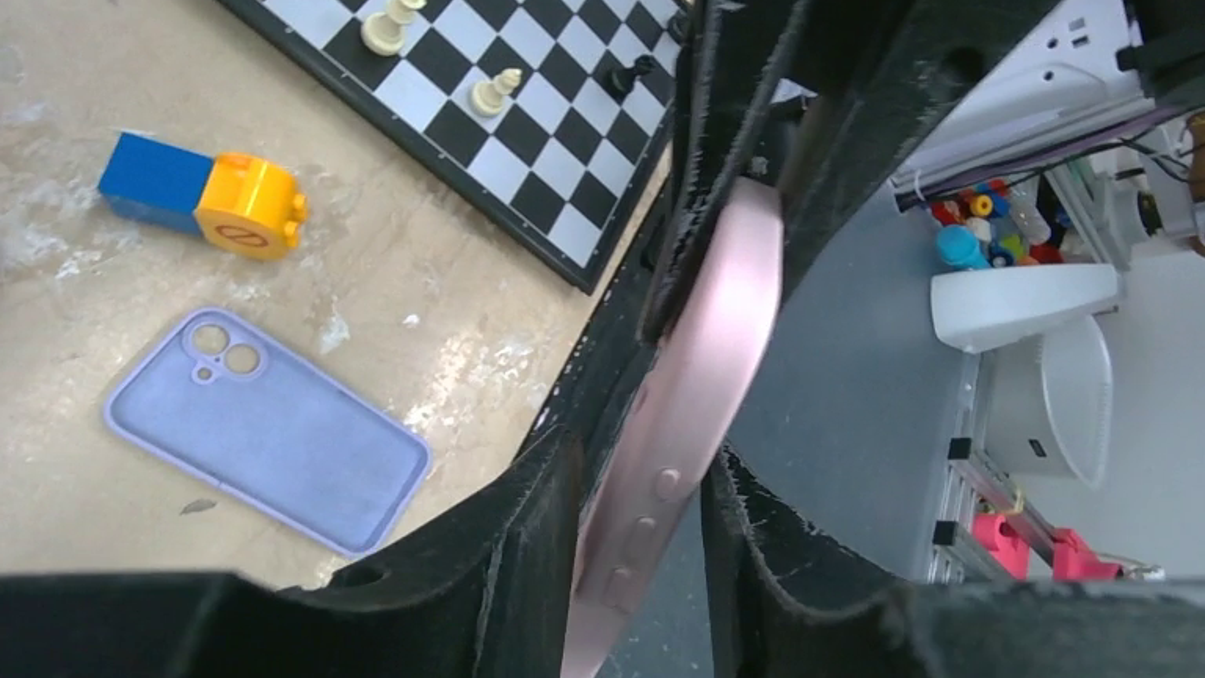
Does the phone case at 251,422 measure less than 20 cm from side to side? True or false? True
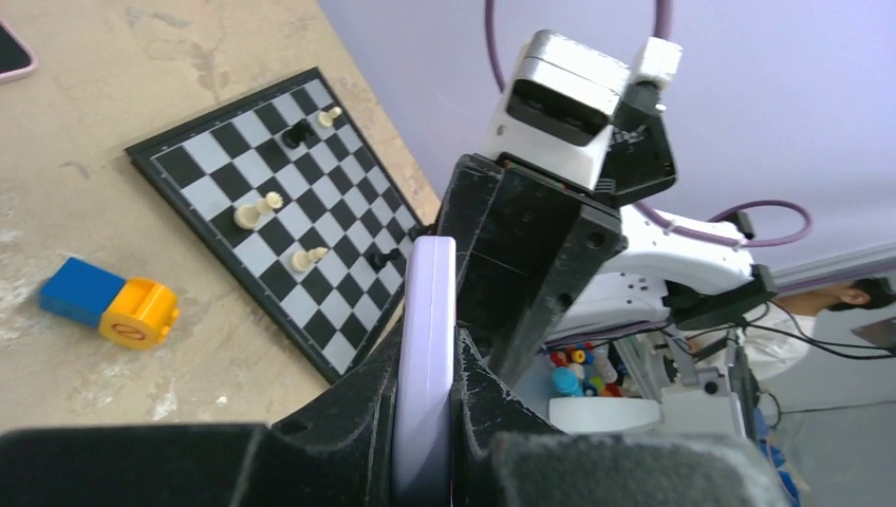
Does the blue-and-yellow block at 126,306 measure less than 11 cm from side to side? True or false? True
